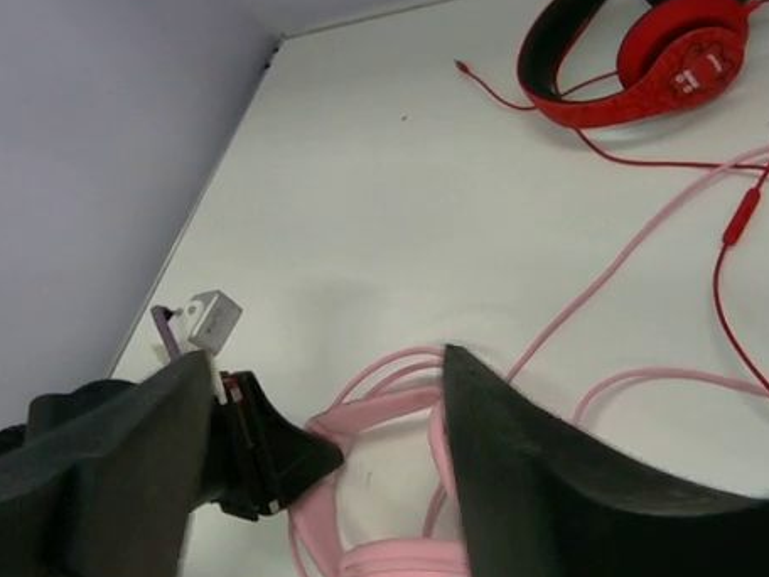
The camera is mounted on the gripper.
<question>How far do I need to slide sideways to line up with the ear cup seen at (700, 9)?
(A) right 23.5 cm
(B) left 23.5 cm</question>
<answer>(A) right 23.5 cm</answer>
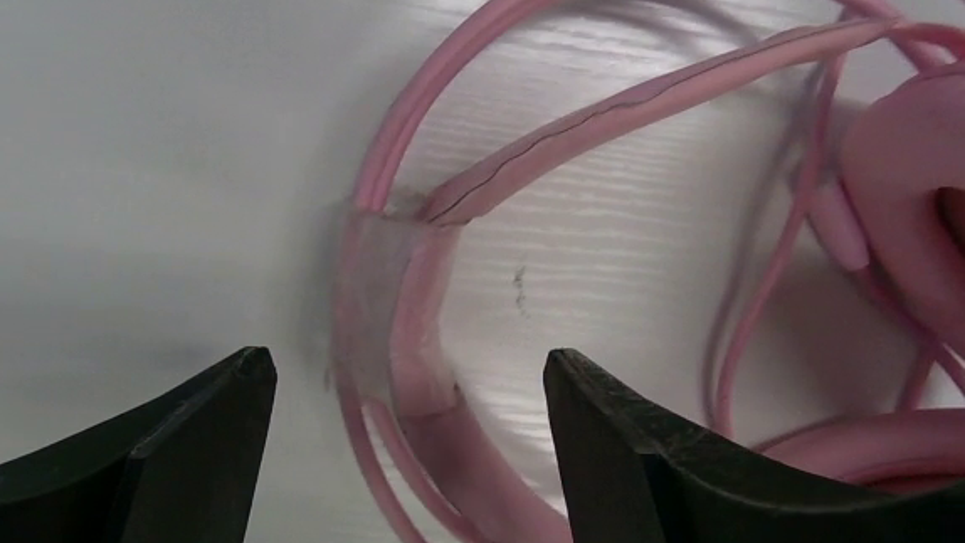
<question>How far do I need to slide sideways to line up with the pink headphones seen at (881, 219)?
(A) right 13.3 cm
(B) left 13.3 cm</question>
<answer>(A) right 13.3 cm</answer>
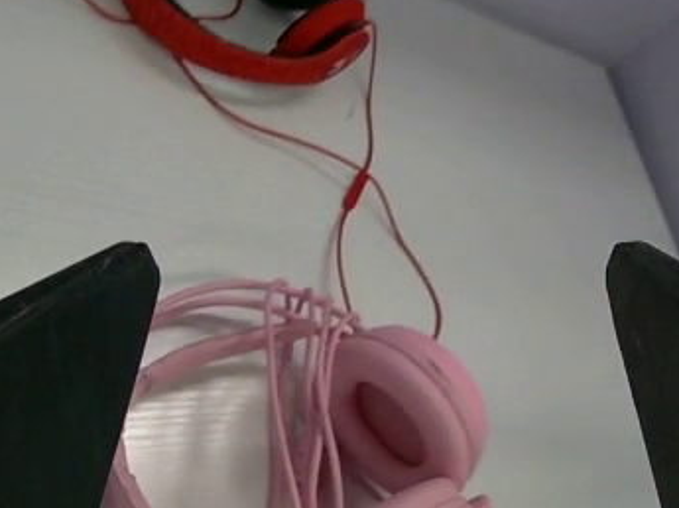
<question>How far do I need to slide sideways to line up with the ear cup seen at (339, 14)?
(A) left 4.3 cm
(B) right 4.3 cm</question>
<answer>(A) left 4.3 cm</answer>
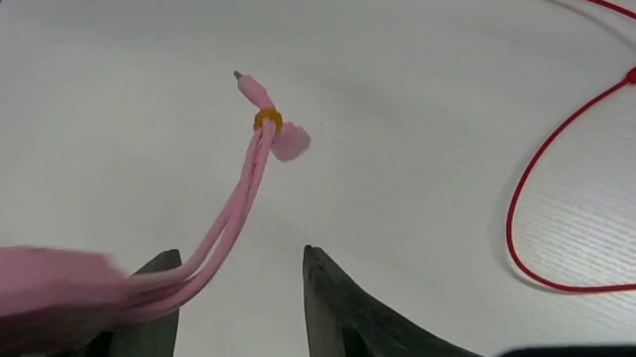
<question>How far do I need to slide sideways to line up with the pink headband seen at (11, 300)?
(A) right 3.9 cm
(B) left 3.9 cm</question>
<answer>(B) left 3.9 cm</answer>
